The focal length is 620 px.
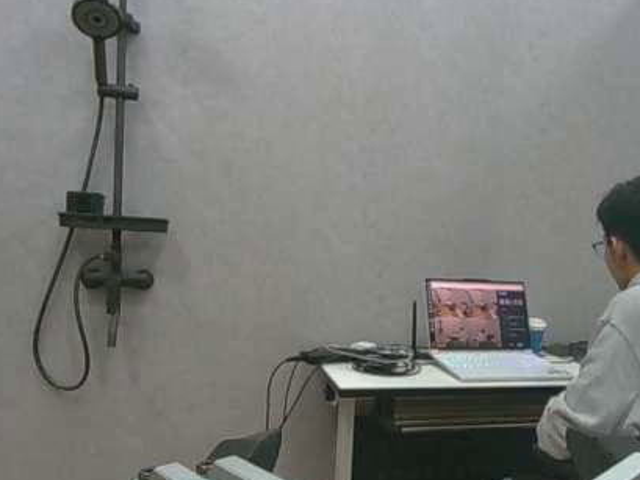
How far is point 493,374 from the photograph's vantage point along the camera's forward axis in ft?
5.274

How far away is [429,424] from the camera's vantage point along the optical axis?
153.3 cm

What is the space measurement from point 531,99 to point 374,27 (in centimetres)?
58.5

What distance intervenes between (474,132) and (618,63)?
0.616 metres

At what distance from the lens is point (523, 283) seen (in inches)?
76.03

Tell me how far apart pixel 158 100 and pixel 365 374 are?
987 millimetres

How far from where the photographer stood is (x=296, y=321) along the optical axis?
1966mm

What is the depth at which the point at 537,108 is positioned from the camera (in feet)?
6.887

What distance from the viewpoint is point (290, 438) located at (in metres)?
1.924

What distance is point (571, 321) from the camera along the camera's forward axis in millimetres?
2148

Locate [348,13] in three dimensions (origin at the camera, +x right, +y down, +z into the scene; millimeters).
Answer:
(93, -697, 1977)

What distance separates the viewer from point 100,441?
6.122 feet

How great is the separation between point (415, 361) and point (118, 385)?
88.3 cm

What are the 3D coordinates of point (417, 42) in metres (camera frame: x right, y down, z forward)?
(0.315, -0.629, 2.017)

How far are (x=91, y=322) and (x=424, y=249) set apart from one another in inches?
41.11

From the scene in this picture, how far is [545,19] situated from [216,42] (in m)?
1.093

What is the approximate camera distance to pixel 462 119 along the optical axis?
2.050 meters

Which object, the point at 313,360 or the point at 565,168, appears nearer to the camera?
the point at 313,360

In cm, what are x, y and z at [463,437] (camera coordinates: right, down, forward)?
(43.3, 59.5, 178.3)
